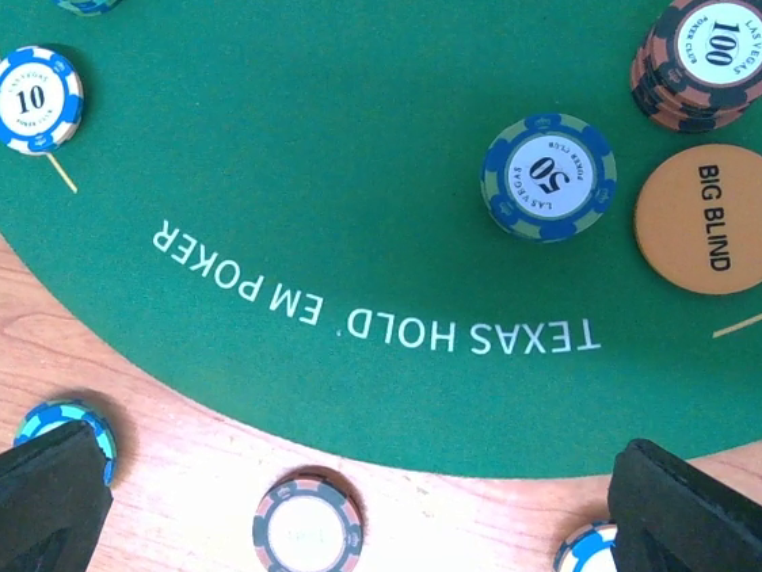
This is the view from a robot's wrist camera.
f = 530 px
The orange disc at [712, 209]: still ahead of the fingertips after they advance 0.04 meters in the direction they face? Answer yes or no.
yes
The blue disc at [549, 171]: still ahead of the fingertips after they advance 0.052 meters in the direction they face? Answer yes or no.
yes
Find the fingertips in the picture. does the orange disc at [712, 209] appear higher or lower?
higher
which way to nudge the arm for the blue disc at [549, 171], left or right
right
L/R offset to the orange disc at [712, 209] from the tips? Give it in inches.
right by 4.5 inches
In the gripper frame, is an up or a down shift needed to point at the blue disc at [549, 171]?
up
